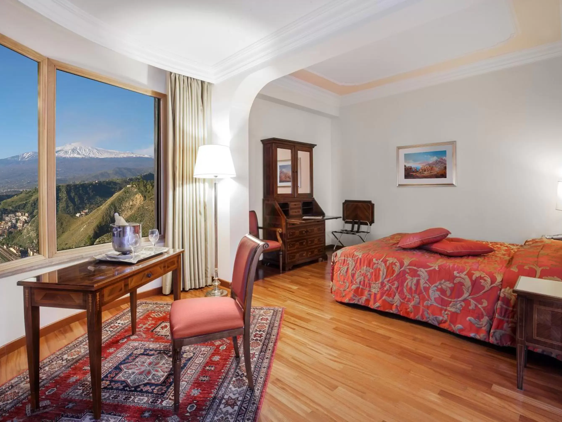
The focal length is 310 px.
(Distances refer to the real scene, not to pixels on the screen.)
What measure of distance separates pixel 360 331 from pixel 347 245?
367 cm

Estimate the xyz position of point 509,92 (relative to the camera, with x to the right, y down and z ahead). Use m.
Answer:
(3.16, -1.64, 4.30)

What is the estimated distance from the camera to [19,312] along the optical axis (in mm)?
2490

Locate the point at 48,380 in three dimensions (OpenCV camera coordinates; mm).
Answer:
(-1519, 1110, 2037)

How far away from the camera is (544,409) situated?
1.76m

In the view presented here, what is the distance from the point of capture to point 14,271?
8.06 ft

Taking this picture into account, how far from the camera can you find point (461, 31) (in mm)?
3534

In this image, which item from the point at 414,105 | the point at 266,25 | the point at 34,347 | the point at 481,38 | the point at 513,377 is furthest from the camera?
the point at 414,105

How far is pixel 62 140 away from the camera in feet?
9.72

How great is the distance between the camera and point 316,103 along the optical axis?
5666 mm

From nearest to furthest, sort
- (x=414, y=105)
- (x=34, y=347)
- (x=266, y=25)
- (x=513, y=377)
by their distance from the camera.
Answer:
(x=34, y=347)
(x=513, y=377)
(x=266, y=25)
(x=414, y=105)

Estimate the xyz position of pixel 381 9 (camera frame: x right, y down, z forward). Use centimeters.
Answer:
(82, -163, 252)

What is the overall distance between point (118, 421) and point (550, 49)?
576 centimetres

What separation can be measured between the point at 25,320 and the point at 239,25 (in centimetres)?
293

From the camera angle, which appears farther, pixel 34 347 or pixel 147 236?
pixel 147 236

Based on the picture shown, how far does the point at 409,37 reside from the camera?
3.64 meters

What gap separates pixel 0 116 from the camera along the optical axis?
2467 millimetres

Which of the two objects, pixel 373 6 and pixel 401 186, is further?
pixel 401 186

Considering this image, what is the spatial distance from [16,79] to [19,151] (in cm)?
59

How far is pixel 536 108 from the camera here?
13.4 ft

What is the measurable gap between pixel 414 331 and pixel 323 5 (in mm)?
2995

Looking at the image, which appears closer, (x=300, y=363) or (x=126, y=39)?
(x=300, y=363)

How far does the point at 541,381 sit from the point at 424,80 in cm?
444
